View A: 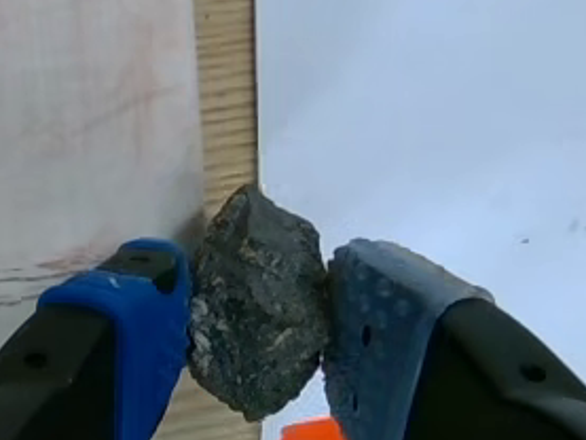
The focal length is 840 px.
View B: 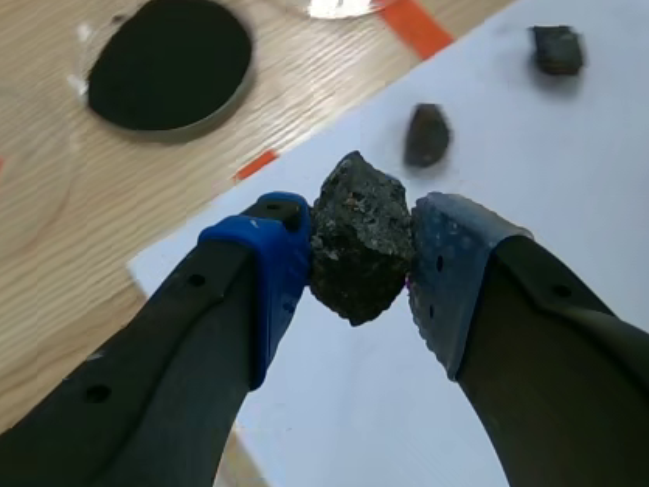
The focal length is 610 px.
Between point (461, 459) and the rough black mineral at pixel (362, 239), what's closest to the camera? the rough black mineral at pixel (362, 239)
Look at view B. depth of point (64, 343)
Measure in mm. 237 mm
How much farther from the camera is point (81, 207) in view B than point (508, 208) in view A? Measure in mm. 108 mm
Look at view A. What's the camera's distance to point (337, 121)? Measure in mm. 129 mm
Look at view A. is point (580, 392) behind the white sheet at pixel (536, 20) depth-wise no
